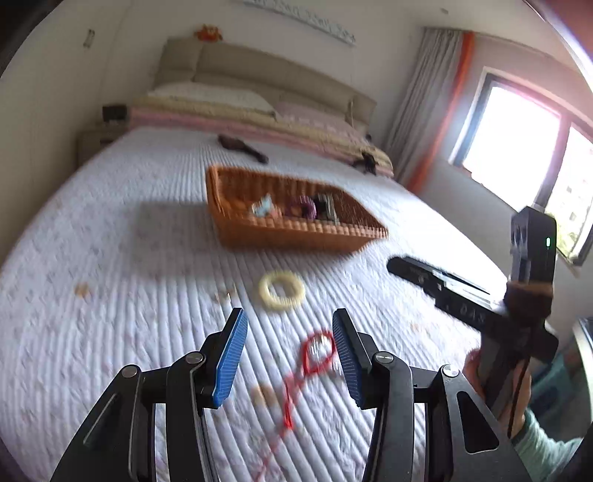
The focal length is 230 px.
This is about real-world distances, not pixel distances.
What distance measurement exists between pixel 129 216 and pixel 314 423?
1.131 feet

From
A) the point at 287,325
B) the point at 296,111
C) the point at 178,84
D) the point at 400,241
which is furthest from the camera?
the point at 296,111

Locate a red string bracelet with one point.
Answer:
(317,354)

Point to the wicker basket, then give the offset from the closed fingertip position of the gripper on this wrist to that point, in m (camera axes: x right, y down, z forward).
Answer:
(297, 230), offset (0.006, -0.063, 0.143)

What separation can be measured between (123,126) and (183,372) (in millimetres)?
1692

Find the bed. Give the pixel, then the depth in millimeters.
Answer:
[111, 260], 204 millimeters

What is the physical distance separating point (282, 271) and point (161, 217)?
0.646 ft

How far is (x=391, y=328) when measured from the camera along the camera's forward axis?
270mm

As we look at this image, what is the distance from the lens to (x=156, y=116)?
0.797 m

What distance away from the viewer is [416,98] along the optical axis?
1710mm

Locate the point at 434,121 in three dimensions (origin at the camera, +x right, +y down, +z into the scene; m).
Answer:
(1.372, -1.273, 1.613)

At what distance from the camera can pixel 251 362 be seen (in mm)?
180

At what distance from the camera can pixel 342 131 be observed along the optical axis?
131.0 cm

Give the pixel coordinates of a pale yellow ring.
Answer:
(282, 289)

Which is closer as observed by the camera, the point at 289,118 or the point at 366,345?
the point at 366,345

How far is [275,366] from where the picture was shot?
0.606 ft

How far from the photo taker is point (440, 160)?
1694mm

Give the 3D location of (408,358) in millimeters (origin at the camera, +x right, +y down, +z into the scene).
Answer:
(143, 128, 234)

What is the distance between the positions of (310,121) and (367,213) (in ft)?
3.465

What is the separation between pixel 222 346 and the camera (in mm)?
83
